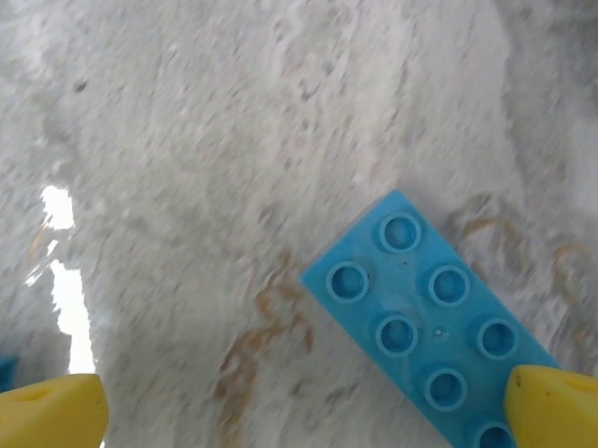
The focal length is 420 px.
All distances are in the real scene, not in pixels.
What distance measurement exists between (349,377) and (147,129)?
8.8cm

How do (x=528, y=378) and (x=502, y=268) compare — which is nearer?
(x=528, y=378)

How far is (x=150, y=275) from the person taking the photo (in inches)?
4.51

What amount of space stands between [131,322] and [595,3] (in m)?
0.161

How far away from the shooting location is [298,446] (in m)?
0.113

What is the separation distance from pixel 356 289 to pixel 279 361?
0.032m

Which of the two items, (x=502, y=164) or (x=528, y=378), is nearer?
(x=528, y=378)

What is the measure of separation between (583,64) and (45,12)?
0.155 metres

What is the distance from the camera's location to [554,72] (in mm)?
121

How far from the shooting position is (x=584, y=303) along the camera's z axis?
0.384 ft

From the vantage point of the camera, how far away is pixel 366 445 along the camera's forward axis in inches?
4.46

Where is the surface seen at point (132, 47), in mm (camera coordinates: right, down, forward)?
(-47, -50, 118)

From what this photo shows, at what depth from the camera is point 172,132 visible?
4.61 inches

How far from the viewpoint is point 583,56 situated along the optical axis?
4.77 inches

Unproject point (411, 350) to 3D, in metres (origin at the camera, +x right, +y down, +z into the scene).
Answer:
(0.026, 0.030, 0.097)

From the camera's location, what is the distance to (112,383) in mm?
113

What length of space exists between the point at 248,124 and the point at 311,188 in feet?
0.082

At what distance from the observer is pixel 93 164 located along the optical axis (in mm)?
116

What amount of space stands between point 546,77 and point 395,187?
0.055 m

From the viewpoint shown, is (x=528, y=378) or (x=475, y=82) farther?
(x=475, y=82)

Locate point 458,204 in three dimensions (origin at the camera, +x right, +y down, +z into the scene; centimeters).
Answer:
(4.5, -0.5, 11.8)
